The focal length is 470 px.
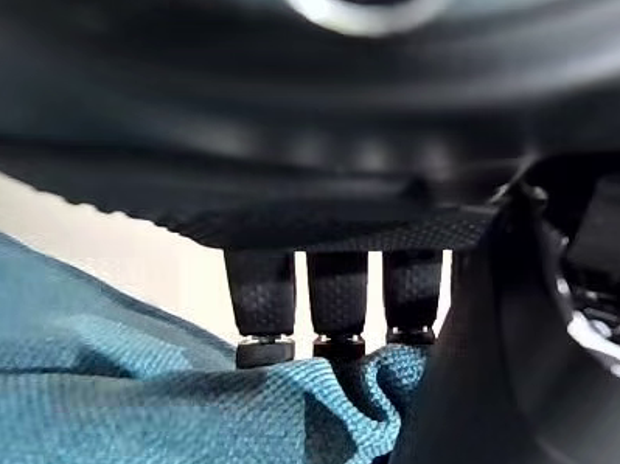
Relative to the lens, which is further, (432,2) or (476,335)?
(476,335)

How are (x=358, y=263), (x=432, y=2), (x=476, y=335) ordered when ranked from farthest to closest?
(x=358, y=263) > (x=476, y=335) > (x=432, y=2)

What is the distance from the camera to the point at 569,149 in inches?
2.35

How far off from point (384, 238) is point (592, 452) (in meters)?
0.053

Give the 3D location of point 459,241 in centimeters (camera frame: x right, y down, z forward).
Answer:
(2.8, 0.2, 8.6)

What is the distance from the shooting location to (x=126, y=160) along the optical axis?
73mm

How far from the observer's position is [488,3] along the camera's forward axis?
5.1cm

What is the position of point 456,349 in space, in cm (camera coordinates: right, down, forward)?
(2.6, 2.1, 8.0)

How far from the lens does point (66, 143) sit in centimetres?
7.4

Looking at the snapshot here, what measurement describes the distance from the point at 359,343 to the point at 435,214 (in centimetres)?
7.9

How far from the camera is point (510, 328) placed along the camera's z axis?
66 mm

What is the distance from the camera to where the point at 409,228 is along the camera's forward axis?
0.288 ft

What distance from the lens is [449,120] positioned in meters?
0.059

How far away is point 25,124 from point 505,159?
64mm

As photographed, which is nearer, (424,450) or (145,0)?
(145,0)

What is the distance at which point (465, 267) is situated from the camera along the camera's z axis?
8.2cm

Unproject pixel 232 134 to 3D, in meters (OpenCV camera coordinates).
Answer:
(-0.010, -0.012, 0.066)

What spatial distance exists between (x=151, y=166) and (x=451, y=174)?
43mm

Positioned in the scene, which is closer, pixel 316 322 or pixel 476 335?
pixel 476 335

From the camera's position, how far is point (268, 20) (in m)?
0.056

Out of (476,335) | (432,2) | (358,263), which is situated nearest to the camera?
(432,2)

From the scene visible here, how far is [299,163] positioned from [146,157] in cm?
2.1

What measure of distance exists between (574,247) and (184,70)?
0.056m
